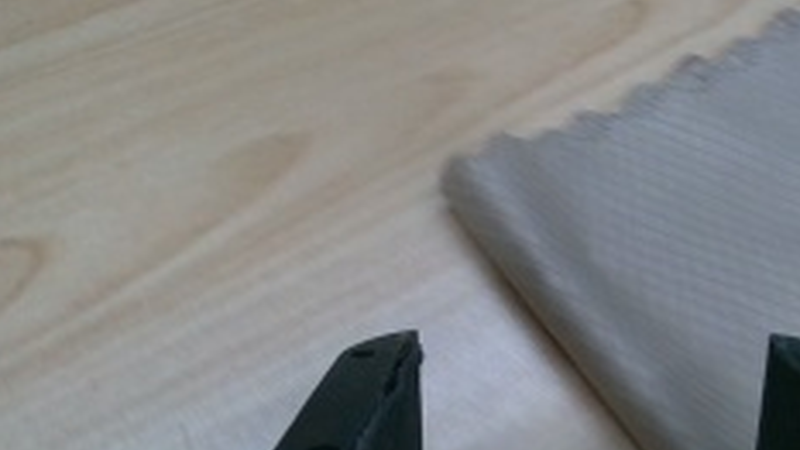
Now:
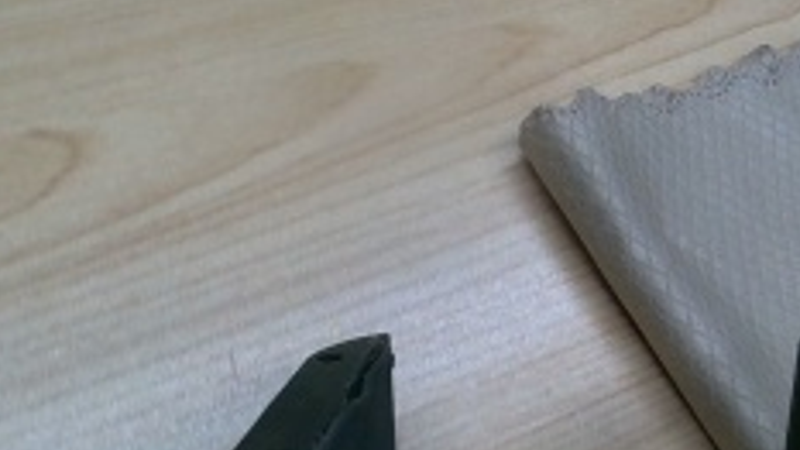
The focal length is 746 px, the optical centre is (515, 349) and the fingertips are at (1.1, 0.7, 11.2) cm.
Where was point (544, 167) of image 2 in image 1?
[466, 212]
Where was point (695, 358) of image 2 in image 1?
[627, 380]
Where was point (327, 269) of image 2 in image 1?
[270, 334]
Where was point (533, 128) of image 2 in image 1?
[452, 178]
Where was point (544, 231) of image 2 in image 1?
[474, 273]
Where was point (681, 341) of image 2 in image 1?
[612, 365]
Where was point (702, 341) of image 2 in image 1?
[630, 362]
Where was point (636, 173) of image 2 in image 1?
[556, 205]
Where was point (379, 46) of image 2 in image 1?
[312, 115]
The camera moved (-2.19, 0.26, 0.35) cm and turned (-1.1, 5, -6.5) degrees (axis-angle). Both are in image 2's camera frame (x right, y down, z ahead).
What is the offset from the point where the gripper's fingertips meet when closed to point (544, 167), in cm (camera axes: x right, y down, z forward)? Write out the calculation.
Same point in image 1: (466, 212)
Lens distortion: small
Without the rotation = (466, 212) rotated by (1.1, -5, 6.5) degrees = (417, 187)
Shift in x = 417 - 544 = -127 px
Pixels from centre = 417 - 515 = -98 px
Depth = (focal length * move right - pixels from centre * move ahead) / shift = (746 * (-2.19) - (-98) * 0.35) / (-127) = (-1633.74 - (-34.3)) / (-127) = -1599.44 / (-127) = 12.6 cm
Right of the camera = (x - centre x) * depth / focal length = (544 - 515) * 12.6 / 746 = 0.5 cm
Down from the camera = (y - centre y) * depth / focal length = (167 - 349) * 12.6 / 746 = -3.1 cm
Offset = (right, down, depth) - fingertips = (0.5, -3.1, 12.6) - (1.1, 0.7, 11.2) = (-0.6, -3.8, 1.4) cm
If I closed now, would that point be between the fingertips? no
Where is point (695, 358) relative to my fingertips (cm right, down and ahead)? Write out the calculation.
Same point in image 1: (627, 380)
Lens distortion: small
Without the rotation = (627, 380) rotated by (1.1, -5, 6.5) degrees = (558, 374)
Shift in x = 558 - 695 = -137 px
Pixels from centre = 558 - 515 = 43 px
Depth = (focal length * move right - pixels from centre * move ahead) / shift = (746 * (-2.19) - 43 * 0.35) / (-137) = (-1633.74 - 15.05) / (-137) = -1648.79 / (-137) = 12.0 cm
Right of the camera = (x - centre x) * depth / focal length = (695 - 515) * 12.0 / 746 = 2.9 cm
Down from the camera = (y - centre y) * depth / focal length = (358 - 349) * 12.0 / 746 = 0.1 cm
Offset = (right, down, depth) - fingertips = (2.9, 0.1, 12.0) - (1.1, 0.7, 11.2) = (1.8, -0.6, 0.8) cm
If I closed now, would that point be between the fingertips? maybe
